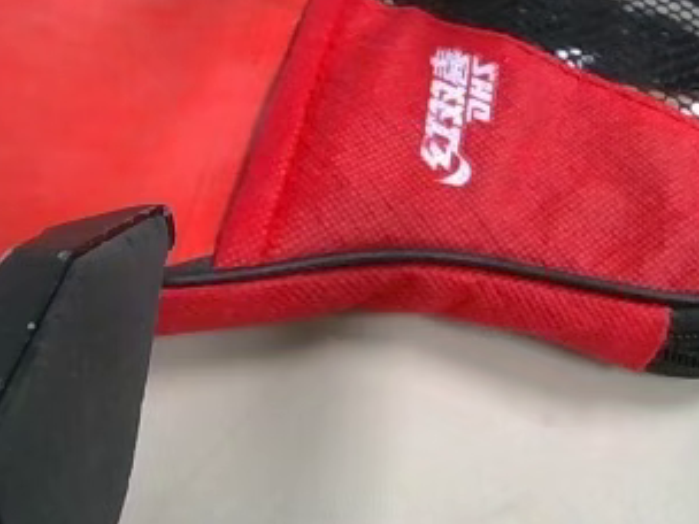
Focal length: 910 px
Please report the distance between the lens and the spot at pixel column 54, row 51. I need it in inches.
Depth: 8.0 in.
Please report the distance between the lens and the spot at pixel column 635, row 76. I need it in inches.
Depth: 8.6 in.
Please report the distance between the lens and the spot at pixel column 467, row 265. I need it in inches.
Depth: 7.2 in.
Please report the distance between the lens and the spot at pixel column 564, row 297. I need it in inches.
Depth: 7.2 in.
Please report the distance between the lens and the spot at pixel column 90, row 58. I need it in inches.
Depth: 8.0 in.
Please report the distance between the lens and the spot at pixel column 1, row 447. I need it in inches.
Depth: 2.5 in.
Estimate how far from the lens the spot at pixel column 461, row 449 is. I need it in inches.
Depth: 7.4 in.
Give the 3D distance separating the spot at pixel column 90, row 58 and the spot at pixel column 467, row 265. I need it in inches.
Just about 3.8 in.
